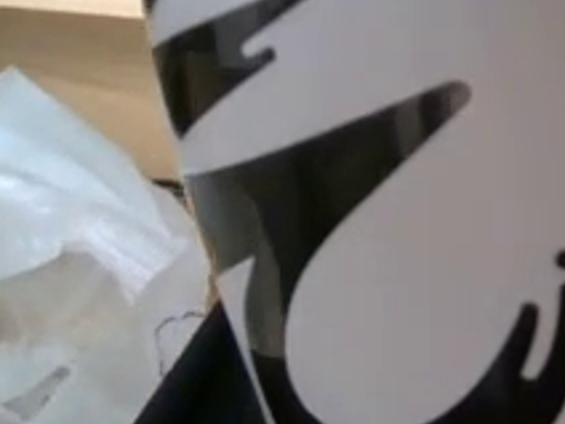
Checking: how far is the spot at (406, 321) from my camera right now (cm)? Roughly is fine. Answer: 6 centimetres.
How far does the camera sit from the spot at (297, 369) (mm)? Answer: Maybe 72 millimetres.
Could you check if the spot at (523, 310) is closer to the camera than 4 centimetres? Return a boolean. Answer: false
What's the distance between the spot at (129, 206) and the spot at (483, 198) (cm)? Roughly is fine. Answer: ~39 centimetres
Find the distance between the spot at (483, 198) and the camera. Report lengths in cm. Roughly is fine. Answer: It's roughly 6 centimetres from the lens.
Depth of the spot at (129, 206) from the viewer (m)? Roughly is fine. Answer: Looks like 0.44 metres.
